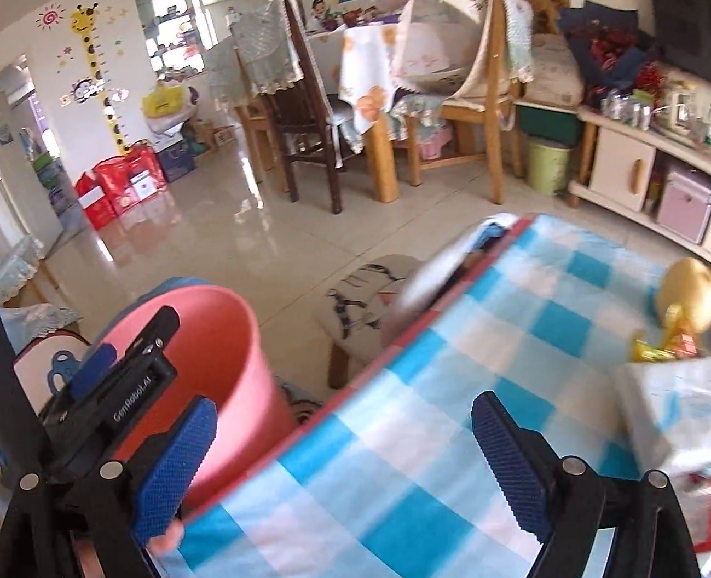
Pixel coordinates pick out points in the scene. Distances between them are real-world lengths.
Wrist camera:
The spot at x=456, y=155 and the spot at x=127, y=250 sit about 204.6 centimetres from each other.
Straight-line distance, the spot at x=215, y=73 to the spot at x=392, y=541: 194.7 centimetres.
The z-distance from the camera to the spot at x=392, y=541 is 17.3 centimetres.
